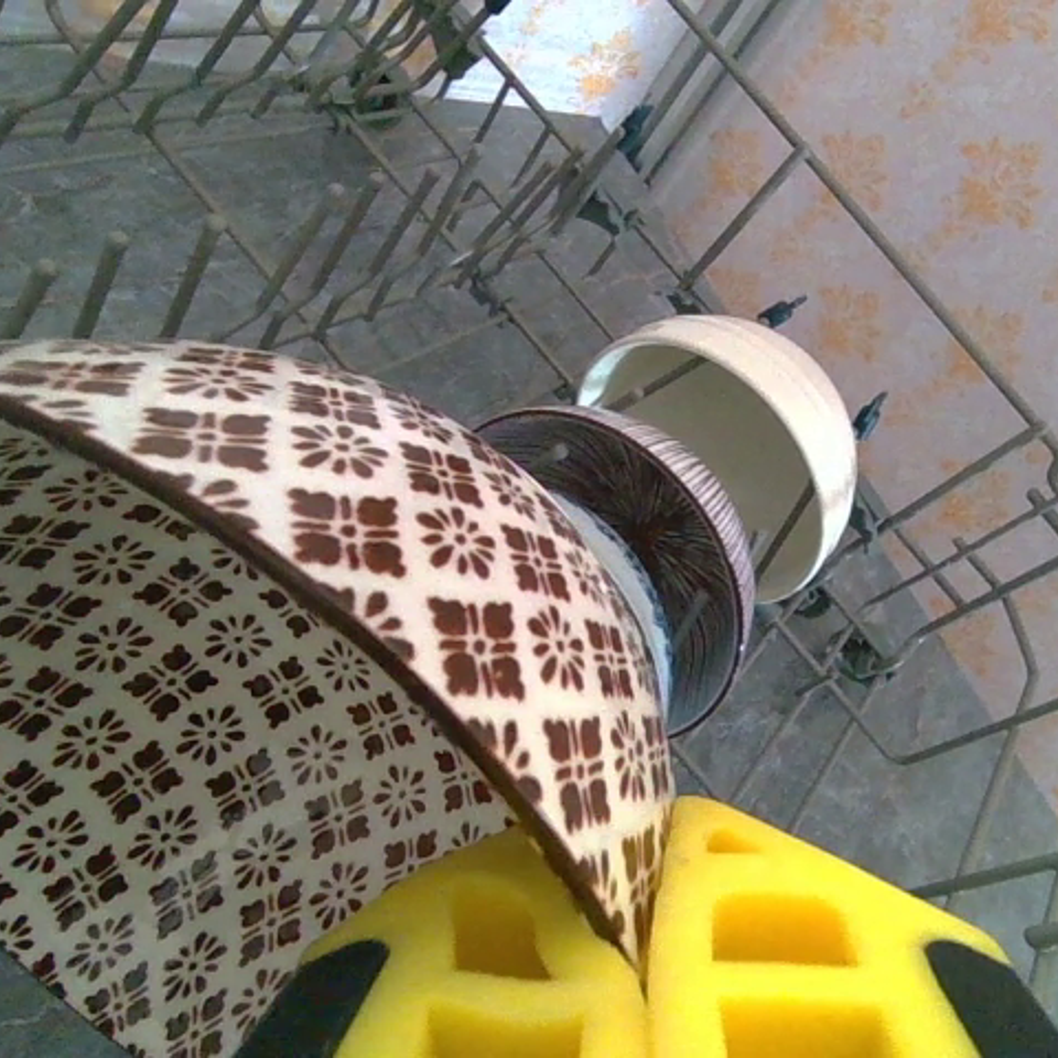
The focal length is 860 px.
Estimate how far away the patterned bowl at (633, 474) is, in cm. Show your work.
Physical size ≈ 8.9 cm
Edge pixels: (567, 408), (735, 672)
Apparent size = sqrt((735 - 567)^2 + (672 - 408)^2) = 313 px
Distance from the camera = focal length * physical size / apparent size = 860 * 8.9 / 313 = 24.5 cm
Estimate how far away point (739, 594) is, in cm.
23.7
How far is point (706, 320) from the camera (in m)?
0.31
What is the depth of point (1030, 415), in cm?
34.5
